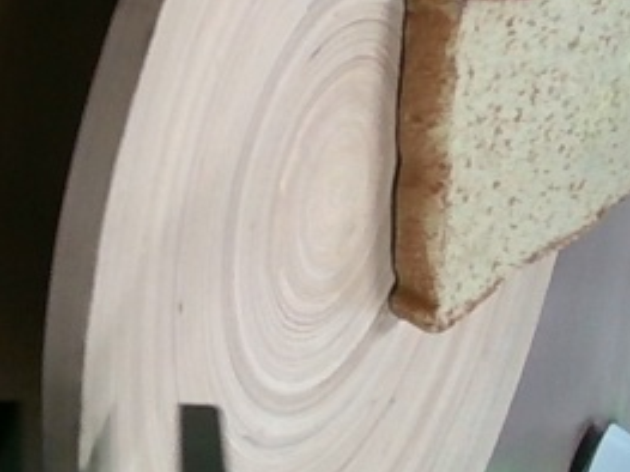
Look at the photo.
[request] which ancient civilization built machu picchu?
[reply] the inca
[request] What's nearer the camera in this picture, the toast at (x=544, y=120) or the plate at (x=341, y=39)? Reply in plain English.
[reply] The plate is closer.
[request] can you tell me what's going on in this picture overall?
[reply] a slice of bread with a brown crust sits on a pale, rounded board with a wood-ring pattern. there's a greyish surface beyond the board, and part of a white thing with a dark edge shows in the bottom right corner. some blurry dark shapes poke in at the bottom left.
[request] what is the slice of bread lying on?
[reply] it's lying on a pale board with a wood-ring pattern.
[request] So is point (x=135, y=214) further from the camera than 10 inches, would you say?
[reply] No.
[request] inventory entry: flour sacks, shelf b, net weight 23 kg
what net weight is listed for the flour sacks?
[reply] the listed net weight is 23 kg.
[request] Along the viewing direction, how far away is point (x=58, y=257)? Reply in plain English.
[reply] The depth is 5.3 inches.
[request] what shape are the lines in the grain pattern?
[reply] curved, oval rings
